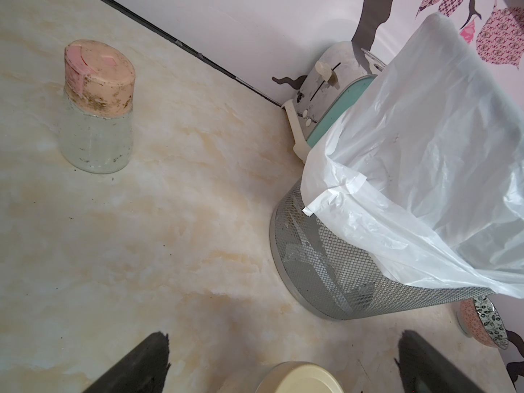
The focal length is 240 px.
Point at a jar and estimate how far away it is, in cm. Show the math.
Position in the image: (95, 127)
Endpoints: (94, 173), (99, 42)
Apparent span = √((99 - 94)² + (173 - 42)²) = 131 px
True span ≈ 11.5 cm
Depth = focal length · true span / apparent span = 240 · 11.5 / 131 = 21.1 cm
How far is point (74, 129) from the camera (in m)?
0.218
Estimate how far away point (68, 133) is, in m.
0.224
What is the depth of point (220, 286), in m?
0.280
